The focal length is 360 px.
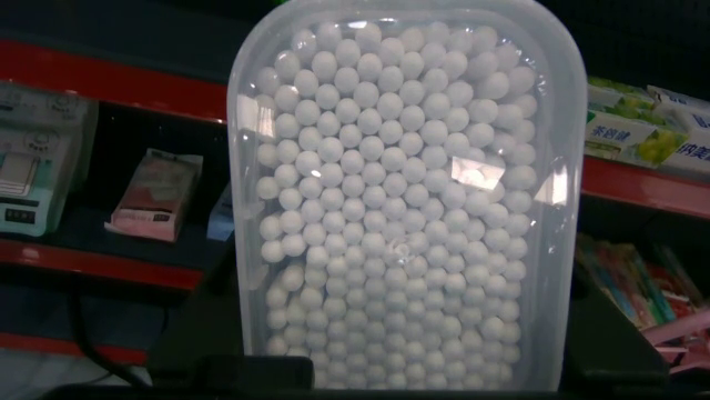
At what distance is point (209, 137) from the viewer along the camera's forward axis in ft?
2.662

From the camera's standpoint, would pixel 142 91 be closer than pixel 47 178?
Yes

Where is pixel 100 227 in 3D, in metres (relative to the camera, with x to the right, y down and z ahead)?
(-0.469, 0.048, 0.678)

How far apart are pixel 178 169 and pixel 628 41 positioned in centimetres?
85.4

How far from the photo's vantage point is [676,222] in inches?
34.50

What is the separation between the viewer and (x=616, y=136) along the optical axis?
378 millimetres

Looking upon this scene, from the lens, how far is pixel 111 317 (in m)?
0.912

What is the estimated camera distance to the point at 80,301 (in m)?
0.916

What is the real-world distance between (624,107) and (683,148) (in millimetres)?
78

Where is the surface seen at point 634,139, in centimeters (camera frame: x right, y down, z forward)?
(29.7, -6.5, 38.0)

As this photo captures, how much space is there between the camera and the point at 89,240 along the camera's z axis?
0.657 meters

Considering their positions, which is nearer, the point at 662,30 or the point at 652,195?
the point at 652,195

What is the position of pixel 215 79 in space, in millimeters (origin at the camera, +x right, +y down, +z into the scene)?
(-131, -117, 349)

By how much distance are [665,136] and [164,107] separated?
20.05 inches

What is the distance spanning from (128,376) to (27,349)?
246mm

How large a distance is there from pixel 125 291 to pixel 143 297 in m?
0.049

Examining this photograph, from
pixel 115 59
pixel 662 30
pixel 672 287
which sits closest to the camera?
pixel 115 59

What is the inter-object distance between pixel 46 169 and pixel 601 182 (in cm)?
86.2

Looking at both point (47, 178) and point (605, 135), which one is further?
point (47, 178)

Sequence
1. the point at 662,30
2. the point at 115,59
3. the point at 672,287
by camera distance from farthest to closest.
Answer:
the point at 672,287, the point at 662,30, the point at 115,59

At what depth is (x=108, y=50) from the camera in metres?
0.340

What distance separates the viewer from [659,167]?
15.83 inches

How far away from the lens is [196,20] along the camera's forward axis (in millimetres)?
422
